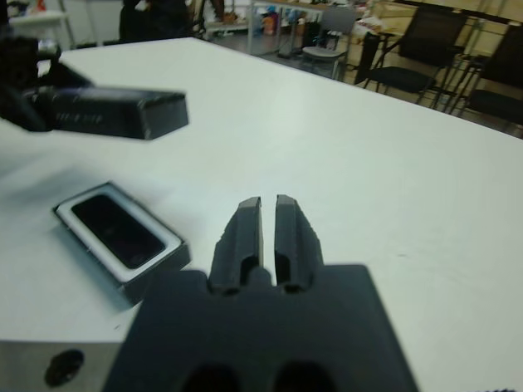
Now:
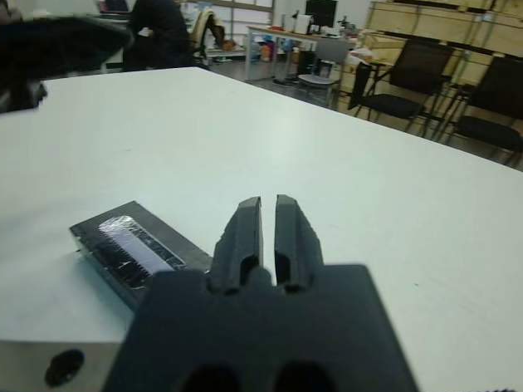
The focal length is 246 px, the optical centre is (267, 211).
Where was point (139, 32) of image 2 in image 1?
[136, 6]
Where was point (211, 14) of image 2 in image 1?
out of view
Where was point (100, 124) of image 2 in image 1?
hidden
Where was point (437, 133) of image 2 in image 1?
[448, 108]
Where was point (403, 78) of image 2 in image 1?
[413, 49]
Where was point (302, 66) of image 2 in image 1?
[308, 39]
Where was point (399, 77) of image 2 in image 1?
[409, 48]
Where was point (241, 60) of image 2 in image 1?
[243, 33]
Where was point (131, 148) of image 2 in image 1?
hidden
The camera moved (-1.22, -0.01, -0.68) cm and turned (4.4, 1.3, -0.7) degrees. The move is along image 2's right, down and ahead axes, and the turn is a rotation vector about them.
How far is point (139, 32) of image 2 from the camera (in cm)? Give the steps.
Match in image 1: (136, 6)
Lens distortion: small
Corrected for the turn = (136, 6) rotated by (-4.4, -1.3, 0.7) degrees = (139, 32)
Parallax in x = 139 - 139 = 0 px, too small to triangulate
Depth ≈ 177.0 cm
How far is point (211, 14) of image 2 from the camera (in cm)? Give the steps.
Match in image 1: out of view, so can't triangulate
Depth ≈ 211.1 cm
